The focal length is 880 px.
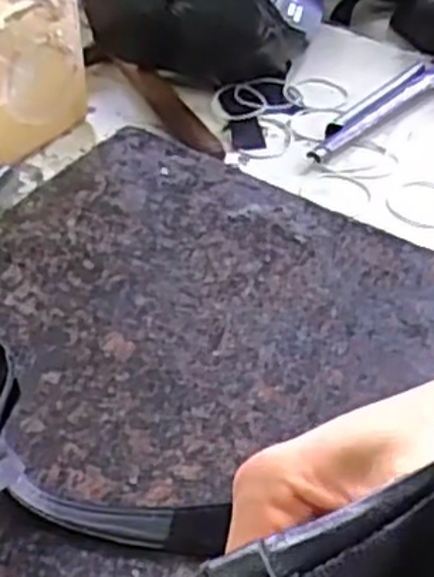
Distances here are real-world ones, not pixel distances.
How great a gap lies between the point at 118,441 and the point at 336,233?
217mm

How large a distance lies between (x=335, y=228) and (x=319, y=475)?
0.342 m

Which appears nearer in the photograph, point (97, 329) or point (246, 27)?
point (97, 329)

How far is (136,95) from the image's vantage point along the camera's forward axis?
29.16 inches

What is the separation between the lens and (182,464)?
453 millimetres

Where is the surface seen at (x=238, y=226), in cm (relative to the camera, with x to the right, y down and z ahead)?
(1.6, -4.2, 60.0)

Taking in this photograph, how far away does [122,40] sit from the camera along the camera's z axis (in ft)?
2.387

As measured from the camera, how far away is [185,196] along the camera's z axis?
62.3 centimetres

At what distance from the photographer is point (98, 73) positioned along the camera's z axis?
79.5 cm

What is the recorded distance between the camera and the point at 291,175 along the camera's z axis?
0.686 metres

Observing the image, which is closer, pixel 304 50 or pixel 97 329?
pixel 97 329

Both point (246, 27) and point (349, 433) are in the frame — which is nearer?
point (349, 433)

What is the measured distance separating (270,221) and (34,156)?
0.211 meters

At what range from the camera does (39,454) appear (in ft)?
1.512

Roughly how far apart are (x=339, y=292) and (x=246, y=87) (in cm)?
27.6

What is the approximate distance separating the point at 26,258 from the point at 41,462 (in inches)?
6.55

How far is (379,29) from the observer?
2.897ft

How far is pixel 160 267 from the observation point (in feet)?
1.859

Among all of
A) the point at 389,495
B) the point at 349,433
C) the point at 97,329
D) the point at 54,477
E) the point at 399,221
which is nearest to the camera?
the point at 389,495

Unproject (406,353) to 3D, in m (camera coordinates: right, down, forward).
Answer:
(0.112, 0.038, 0.509)

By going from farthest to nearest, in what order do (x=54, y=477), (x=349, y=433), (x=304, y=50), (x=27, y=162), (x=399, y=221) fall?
(x=304, y=50) → (x=27, y=162) → (x=399, y=221) → (x=54, y=477) → (x=349, y=433)

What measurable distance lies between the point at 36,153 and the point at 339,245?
0.262 metres

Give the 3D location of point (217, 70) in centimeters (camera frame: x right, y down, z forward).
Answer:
(0.2, -17.7, 73.4)
